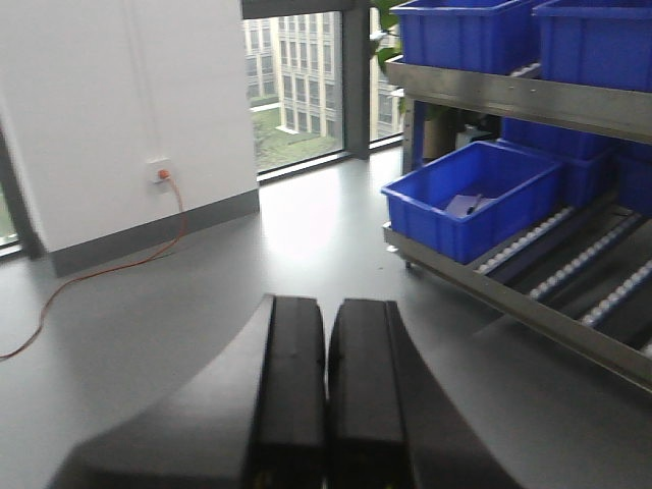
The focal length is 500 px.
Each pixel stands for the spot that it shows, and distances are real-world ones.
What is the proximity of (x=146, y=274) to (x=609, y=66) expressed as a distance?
1628 millimetres

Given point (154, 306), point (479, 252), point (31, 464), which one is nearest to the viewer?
point (31, 464)

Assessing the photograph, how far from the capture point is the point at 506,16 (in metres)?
1.29

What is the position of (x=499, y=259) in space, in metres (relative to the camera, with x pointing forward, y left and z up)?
(1.548, -0.539, -0.115)

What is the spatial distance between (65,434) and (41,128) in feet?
3.33

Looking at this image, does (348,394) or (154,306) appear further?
(154,306)

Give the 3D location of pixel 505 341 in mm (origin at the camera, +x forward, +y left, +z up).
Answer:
(1499, -539, -355)

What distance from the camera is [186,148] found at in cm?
208.6

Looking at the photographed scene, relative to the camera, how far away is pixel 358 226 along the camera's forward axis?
2.20 metres

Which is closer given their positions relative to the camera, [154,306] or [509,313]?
[509,313]

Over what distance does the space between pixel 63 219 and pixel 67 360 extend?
568 mm

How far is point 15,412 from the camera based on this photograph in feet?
4.43

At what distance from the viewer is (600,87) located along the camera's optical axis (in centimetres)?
111.8

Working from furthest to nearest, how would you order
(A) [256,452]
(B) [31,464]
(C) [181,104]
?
(C) [181,104] > (B) [31,464] > (A) [256,452]

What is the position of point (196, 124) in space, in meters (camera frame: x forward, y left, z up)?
(2.072, 0.518, 0.397)

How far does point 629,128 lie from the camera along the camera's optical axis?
3.526ft

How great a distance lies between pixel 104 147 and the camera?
187.4 centimetres

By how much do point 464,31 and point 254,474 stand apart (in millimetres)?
1451

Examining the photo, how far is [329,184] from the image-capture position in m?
2.61

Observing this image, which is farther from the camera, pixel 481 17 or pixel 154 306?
pixel 154 306

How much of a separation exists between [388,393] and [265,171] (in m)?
2.66

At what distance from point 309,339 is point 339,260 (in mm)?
1882

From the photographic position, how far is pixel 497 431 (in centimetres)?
119.5
